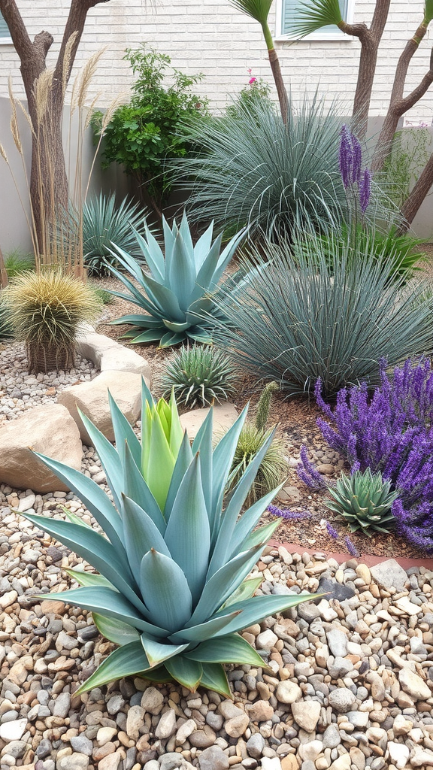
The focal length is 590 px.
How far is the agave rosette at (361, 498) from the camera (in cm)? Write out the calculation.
Edges: (325, 499), (396, 499)
True size: about 25.5 cm
Size in the image = 396 - 325 = 71 px
Depth = focal length * true size / size in the image = 590 * 25.5 / 71 = 211.9 cm
